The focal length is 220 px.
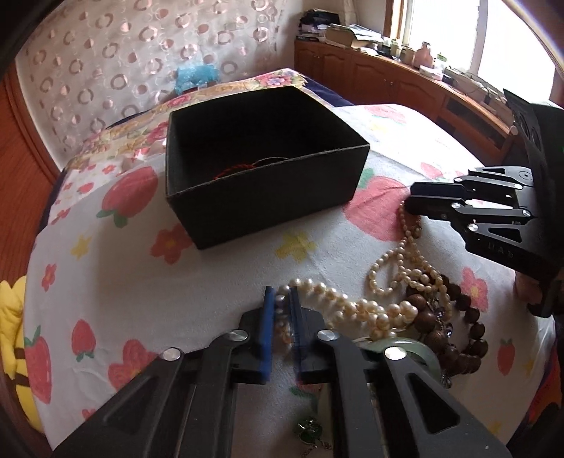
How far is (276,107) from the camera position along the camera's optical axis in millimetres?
194

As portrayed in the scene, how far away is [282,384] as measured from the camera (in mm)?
101

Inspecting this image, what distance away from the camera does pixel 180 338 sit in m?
0.113

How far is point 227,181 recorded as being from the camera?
0.106 m

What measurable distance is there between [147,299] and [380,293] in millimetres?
157

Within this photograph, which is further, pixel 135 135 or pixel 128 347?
pixel 135 135

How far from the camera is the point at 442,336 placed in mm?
87

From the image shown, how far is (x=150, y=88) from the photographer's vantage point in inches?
48.04

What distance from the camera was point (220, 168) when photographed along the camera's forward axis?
191 millimetres

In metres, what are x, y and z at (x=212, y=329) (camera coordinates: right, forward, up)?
(-0.041, 0.117, -0.054)

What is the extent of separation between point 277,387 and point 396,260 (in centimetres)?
11.5

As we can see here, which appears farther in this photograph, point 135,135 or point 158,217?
point 135,135

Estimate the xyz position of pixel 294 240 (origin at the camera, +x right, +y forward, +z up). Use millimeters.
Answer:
(9, 151, -1)

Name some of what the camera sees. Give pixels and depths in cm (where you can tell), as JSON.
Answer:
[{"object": "black open box", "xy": [261, 166]}, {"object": "pearl strand", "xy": [282, 310]}, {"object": "yellow cushion", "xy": [14, 338]}, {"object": "wooden cabinet", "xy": [388, 81], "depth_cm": 98.9}]

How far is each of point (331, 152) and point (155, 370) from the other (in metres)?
0.134

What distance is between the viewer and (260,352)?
72mm

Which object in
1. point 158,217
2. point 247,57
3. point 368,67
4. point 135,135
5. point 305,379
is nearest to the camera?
point 305,379

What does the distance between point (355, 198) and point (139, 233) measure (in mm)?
185
